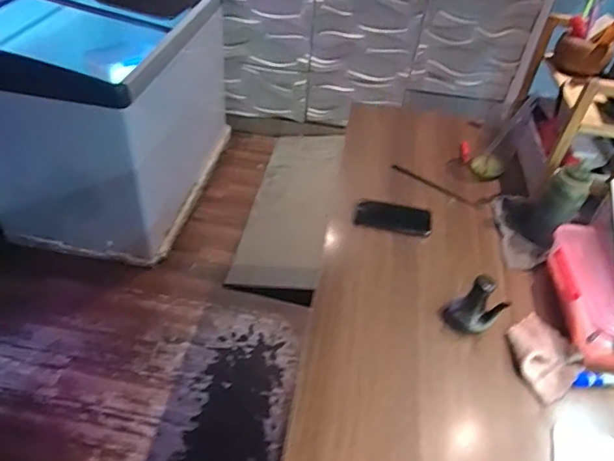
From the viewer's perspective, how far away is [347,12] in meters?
2.353

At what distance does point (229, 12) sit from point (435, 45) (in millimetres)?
1019

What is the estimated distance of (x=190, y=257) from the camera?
203.9 centimetres

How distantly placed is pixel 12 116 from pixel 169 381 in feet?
3.288

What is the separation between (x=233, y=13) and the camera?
7.859 feet

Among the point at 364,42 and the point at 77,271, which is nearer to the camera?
the point at 77,271

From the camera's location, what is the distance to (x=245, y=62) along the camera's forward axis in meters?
2.542

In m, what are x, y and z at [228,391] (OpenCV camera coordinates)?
(-0.258, 0.530, 1.593)

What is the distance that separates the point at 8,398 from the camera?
1.515 metres

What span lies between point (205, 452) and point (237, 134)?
177.3 centimetres

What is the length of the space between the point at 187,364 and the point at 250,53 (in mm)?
1634

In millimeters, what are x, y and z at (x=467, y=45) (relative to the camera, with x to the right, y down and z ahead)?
(764, -879, 2305)

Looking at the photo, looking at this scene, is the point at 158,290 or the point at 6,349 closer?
the point at 6,349

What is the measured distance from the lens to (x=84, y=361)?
5.388 feet

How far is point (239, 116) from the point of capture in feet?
8.857

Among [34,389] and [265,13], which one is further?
[265,13]

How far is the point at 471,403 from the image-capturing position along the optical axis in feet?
2.297

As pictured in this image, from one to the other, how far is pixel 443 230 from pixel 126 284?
1384 millimetres

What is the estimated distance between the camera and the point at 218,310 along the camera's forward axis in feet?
6.065

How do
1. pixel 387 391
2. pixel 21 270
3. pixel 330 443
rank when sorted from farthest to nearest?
1. pixel 21 270
2. pixel 387 391
3. pixel 330 443

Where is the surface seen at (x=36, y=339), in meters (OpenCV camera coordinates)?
(-0.935, 0.377, 1.673)

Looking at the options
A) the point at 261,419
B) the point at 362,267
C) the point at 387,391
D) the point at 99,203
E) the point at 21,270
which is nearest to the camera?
the point at 387,391

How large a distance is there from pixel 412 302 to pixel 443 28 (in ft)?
6.097
